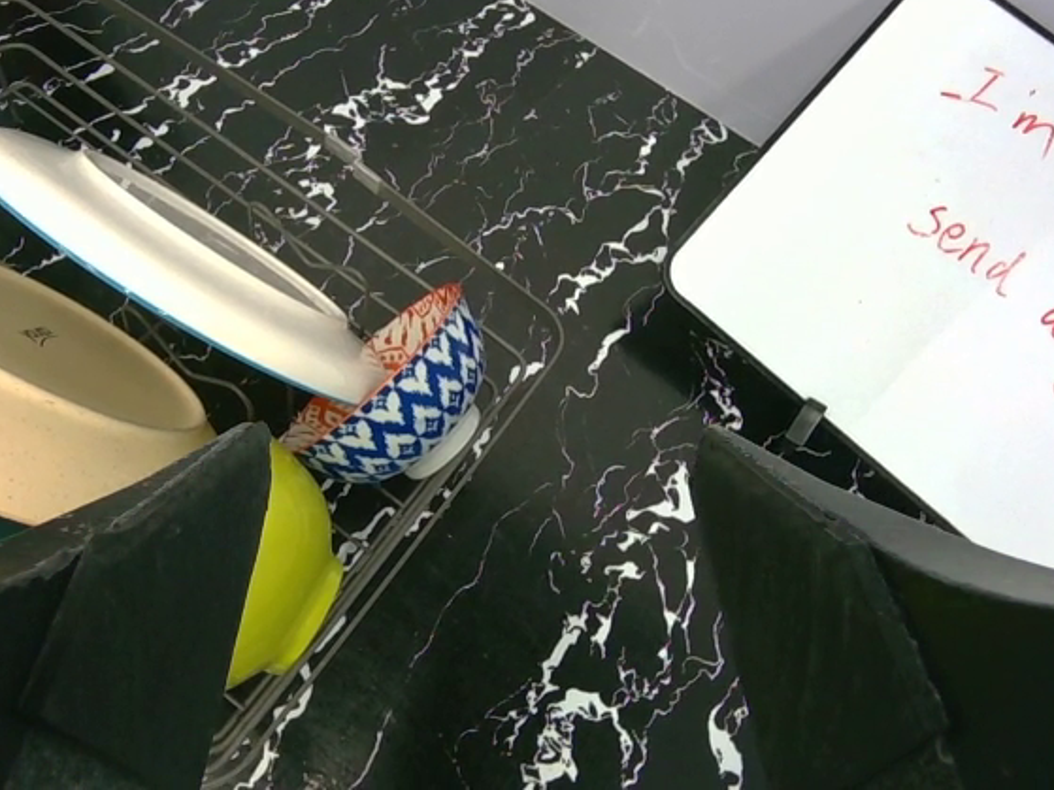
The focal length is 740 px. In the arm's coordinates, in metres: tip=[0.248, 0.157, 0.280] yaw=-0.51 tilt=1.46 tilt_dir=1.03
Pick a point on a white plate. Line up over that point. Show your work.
White plate: pixel (108, 215)
Where the gripper would land: (362, 674)
Error right in the picture ≈ -0.113 m
Error up in the picture ≈ 0.112 m
Picture right, in the arm's axes = (cos(yaw), sin(yaw)) = (cos(-0.51), sin(-0.51)) = (0.873, -0.488)
Picture up, in the arm's axes = (-sin(yaw), cos(yaw)) = (0.488, 0.873)
Move = error right * picture right + error up * picture up = -0.113 * (0.873, -0.488) + 0.112 * (0.488, 0.873) = (-0.044, 0.153) m
Target = tip + move = (0.248, 0.157) + (-0.044, 0.153) = (0.204, 0.310) m
Distance to move = sqrt((-0.044)^2 + 0.153^2) = 0.159 m
Lined up already (within 0.02 m)? 0.159 >= 0.02, so no
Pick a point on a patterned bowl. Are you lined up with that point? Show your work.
Patterned bowl: pixel (419, 421)
Where the gripper would land: (362, 674)
Error right in the picture ≈ 0.008 m
Error up in the picture ≈ 0.082 m
Picture right, in the arm's axes = (cos(yaw), sin(yaw)) = (cos(-0.51), sin(-0.51)) = (0.873, -0.488)
Picture up, in the arm's axes = (-sin(yaw), cos(yaw)) = (0.488, 0.873)
Move = error right * picture right + error up * picture up = 0.008 * (0.873, -0.488) + 0.082 * (0.488, 0.873) = (0.047, 0.068) m
Target = tip + move = (0.248, 0.157) + (0.047, 0.068) = (0.295, 0.225) m
Distance to move = sqrt(0.047^2 + 0.068^2) = 0.083 m
Lined up (within 0.02 m)? 0.083 >= 0.02, so no
